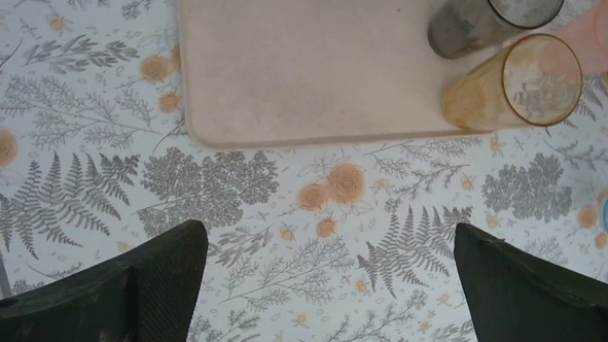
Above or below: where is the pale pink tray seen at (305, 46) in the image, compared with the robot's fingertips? above
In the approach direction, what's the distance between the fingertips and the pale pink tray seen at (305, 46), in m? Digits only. 0.327
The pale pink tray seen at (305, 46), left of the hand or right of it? left
